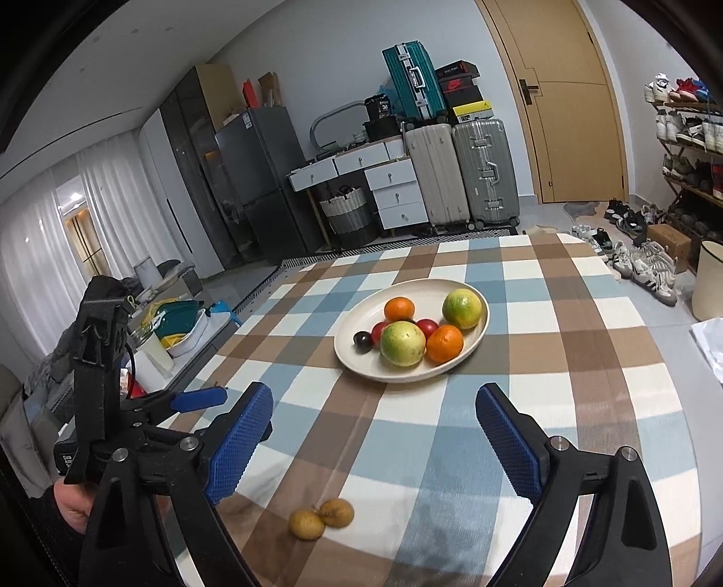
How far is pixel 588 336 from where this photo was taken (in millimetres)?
249

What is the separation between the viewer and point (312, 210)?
7.466 ft

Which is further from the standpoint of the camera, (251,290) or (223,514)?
(251,290)

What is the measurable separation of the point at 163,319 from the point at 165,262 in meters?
1.39

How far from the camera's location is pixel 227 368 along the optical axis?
0.42 m

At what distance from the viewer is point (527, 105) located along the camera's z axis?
1422mm

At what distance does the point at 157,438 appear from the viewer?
11.7 centimetres

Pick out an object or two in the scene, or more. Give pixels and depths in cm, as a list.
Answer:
- brown fruits (326, 516): 16.9 cm
- plate (362, 361): 33.6 cm

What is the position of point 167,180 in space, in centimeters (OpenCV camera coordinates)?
(-249.3, -160.2, 236.2)

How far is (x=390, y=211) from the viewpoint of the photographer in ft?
6.27

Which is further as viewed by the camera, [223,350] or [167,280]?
[167,280]

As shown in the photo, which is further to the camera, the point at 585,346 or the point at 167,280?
the point at 167,280

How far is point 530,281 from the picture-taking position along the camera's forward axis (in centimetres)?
37.2

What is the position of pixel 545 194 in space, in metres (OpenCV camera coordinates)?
(1.402, -0.975, 1.810)

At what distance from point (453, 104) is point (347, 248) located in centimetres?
136.8

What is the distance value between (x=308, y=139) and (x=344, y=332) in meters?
2.45

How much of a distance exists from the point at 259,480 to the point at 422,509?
166 millimetres

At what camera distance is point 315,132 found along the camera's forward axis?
2.05 meters
